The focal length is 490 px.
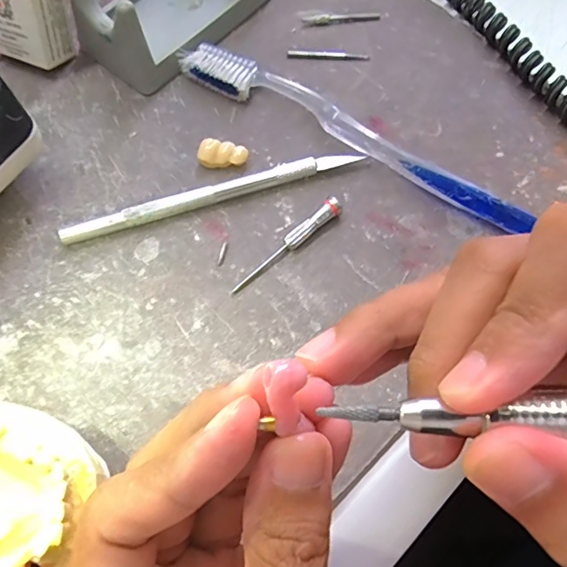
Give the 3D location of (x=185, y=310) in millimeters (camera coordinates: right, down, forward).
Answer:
(-40, 11, 201)

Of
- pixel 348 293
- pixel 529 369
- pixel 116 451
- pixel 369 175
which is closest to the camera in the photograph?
pixel 529 369

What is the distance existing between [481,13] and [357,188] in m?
0.125

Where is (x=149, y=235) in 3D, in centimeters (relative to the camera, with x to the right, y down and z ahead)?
(-5.9, -2.1, 21.5)

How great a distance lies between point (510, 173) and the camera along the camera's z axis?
9.07 inches

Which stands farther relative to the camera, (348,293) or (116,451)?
(348,293)

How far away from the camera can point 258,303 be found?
20.3cm

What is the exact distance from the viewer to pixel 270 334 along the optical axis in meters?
0.198

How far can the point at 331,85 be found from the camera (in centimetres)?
25.0

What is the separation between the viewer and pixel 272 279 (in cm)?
20.7

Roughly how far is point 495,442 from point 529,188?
167 mm

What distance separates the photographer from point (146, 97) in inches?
9.69

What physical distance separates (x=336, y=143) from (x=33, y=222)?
143 millimetres

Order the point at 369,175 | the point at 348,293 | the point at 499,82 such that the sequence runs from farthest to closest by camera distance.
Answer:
the point at 499,82 → the point at 369,175 → the point at 348,293

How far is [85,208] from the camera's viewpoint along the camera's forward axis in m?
0.219

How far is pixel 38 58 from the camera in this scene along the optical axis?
0.240m

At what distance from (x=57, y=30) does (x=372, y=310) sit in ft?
0.714

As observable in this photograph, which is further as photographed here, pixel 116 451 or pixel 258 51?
pixel 258 51

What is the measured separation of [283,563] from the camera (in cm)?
10.6

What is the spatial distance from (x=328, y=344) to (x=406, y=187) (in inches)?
5.07

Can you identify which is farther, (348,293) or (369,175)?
(369,175)

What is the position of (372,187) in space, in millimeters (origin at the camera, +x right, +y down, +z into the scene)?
(41, -44, 226)

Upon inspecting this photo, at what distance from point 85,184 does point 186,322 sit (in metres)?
0.084
